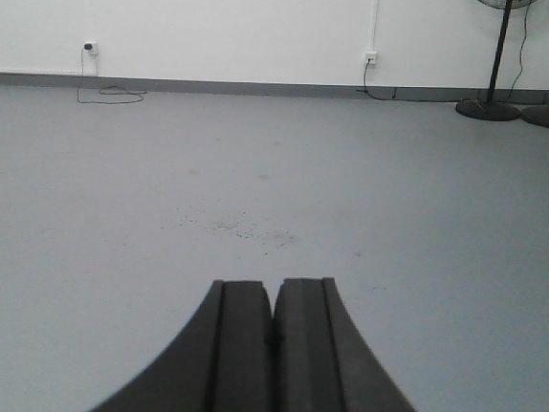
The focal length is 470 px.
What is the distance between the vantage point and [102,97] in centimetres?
339.3

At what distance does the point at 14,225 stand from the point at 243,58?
6.957 ft

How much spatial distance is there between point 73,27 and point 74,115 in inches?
32.31

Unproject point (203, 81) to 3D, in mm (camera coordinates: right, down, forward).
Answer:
(-536, -939, 3544)

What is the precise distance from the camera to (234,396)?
10.3cm

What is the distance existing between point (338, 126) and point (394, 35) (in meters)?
0.897

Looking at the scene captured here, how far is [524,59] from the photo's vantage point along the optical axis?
3306mm

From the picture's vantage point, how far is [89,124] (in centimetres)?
290.3

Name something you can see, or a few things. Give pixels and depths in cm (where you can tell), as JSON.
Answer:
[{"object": "white wall", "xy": [217, 23], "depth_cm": 333.4}, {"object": "thin cable", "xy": [112, 93]}]

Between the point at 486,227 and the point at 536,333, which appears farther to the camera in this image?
the point at 486,227

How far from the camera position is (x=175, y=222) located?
1.889 meters

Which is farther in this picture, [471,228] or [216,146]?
[216,146]

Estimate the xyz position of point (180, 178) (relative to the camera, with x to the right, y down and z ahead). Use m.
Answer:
(-0.448, -0.132, 2.248)

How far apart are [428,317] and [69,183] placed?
1.653 metres

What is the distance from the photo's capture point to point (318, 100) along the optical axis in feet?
11.222

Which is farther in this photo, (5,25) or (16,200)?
(5,25)

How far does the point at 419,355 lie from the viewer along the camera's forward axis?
1.295 meters

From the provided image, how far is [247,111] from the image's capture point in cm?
318.9
